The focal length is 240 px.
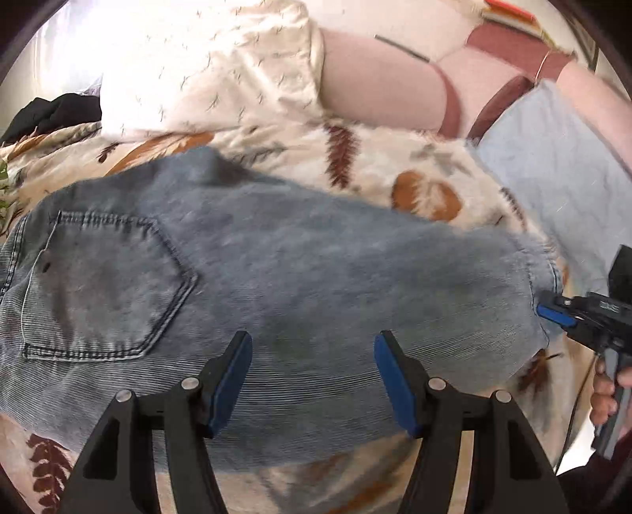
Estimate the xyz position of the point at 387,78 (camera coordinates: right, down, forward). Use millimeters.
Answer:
(162, -413, 379)

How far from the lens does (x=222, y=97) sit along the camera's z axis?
0.862 ft

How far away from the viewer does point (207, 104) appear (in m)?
0.259

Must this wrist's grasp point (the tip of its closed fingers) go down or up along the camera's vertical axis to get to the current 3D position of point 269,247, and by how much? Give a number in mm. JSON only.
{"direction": "up", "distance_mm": 51}

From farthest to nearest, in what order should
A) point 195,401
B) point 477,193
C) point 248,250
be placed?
point 477,193 → point 248,250 → point 195,401

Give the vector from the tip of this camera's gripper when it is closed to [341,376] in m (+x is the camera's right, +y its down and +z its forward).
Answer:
(0.017, 0.024, -0.006)

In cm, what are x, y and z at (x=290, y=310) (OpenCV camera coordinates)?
(-1.3, 2.4, 14.4)

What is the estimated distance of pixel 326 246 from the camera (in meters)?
0.172

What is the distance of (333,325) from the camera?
14.4cm

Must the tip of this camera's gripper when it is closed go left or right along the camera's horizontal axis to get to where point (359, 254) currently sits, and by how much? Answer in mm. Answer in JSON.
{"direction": "right", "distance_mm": 35}

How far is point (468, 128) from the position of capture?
501 millimetres

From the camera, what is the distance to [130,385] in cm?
9.5

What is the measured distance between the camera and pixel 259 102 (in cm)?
29.1

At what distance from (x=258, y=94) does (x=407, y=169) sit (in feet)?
0.815

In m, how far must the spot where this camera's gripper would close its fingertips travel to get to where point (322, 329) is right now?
0.013

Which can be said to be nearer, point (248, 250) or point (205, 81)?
point (248, 250)

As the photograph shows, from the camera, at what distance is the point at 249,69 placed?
9.68 inches

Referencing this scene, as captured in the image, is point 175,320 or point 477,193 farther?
point 477,193

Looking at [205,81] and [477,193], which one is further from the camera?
[477,193]

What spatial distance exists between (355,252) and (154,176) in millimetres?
176

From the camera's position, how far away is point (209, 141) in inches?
10.77

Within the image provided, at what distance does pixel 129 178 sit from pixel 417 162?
397mm

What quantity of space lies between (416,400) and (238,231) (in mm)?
146

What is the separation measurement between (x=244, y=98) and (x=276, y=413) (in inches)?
14.75

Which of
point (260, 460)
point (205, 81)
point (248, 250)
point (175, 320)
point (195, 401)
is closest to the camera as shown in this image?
point (195, 401)

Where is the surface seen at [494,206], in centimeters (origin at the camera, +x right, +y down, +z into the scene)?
(31.9, -11.3, 32.4)

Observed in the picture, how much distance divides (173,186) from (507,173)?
2.131 ft
